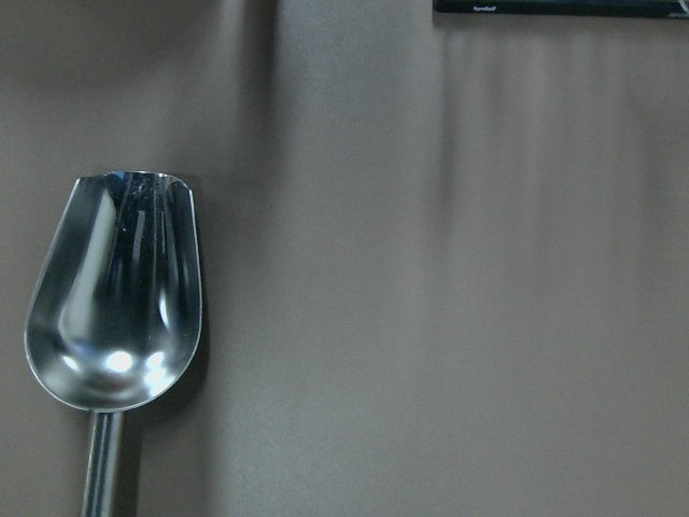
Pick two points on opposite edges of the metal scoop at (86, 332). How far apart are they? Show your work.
Physical span: about 9.2 cm
Endpoints: (29, 313), (186, 366)
Span in the image = sqrt((186 - 29)^2 + (366 - 313)^2) = 166 px
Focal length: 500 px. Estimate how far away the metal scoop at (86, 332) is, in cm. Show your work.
Depth = focal length * physical span / span in the image = 500 * 9.2 / 166 = 27.7 cm
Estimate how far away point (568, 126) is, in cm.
35.5
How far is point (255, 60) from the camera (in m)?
0.333
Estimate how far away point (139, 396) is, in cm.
28.2
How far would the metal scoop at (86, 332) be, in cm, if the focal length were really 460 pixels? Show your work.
Depth = focal length * physical span / span in the image = 460 * 9.2 / 166 = 25.5 cm
